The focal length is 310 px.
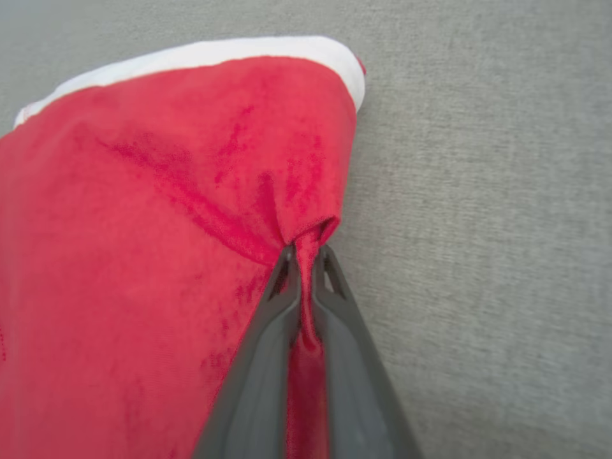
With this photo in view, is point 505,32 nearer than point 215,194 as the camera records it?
No

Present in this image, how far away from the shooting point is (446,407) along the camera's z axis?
0.097 meters

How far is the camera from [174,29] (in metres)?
0.206

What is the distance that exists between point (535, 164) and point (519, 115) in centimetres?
2.2

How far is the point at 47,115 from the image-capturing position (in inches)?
5.72

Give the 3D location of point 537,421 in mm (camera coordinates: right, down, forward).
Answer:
(67, 55, 90)

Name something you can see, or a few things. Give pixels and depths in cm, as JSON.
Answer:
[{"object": "fabric", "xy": [162, 211], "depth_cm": 12.2}]

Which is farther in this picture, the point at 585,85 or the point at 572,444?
the point at 585,85

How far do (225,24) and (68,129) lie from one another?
0.118 metres

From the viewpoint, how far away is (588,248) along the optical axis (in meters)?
0.102

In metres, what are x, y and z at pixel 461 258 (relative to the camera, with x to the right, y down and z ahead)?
(0.054, 0.010, 0.110)

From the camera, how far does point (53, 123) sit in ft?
0.462

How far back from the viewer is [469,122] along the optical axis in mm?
128

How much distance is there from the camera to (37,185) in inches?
5.01

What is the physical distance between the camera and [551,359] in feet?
0.310

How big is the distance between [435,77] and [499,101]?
0.029 metres

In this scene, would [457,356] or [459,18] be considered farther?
[459,18]
